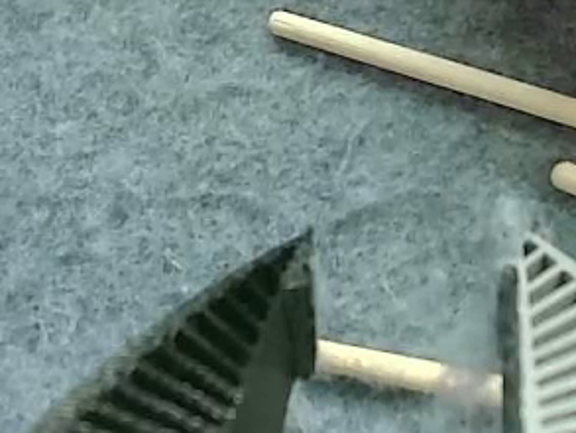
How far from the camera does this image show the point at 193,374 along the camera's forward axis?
10.4 centimetres

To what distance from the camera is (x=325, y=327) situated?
0.177 metres

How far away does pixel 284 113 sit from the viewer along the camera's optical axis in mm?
192

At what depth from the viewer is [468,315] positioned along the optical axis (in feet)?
0.564

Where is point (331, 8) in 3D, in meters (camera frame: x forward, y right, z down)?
(0.198, 0.010, -0.047)

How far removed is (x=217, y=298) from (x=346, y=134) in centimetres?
7.8

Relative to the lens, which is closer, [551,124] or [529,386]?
[529,386]

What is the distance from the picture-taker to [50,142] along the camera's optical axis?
7.94 inches

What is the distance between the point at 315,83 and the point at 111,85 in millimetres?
47

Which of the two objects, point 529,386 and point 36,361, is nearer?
point 529,386

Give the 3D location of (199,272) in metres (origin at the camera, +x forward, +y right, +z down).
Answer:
(0.185, -0.018, 0.011)

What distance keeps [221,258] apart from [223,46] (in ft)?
0.162

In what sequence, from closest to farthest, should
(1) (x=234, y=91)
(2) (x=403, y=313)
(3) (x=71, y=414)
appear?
(3) (x=71, y=414)
(2) (x=403, y=313)
(1) (x=234, y=91)

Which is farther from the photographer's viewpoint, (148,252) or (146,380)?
(148,252)

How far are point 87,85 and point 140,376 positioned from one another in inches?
4.54

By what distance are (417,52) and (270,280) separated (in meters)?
0.079

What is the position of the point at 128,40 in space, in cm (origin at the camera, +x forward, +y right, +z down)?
(20.6, -3.7, -4.1)

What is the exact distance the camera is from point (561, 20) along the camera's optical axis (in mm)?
186

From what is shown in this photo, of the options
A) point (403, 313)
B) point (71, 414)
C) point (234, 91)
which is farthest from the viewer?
point (234, 91)

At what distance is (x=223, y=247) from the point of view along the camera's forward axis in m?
0.186

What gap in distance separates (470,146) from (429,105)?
0.042 feet

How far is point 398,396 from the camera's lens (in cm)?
17.1

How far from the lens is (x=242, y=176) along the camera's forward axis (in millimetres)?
190
